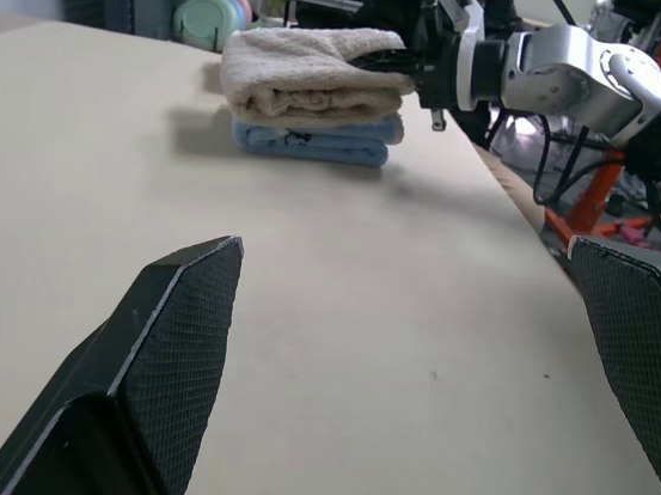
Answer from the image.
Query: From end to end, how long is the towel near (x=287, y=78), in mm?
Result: 154 millimetres
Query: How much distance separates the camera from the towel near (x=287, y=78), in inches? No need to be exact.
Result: 15 inches
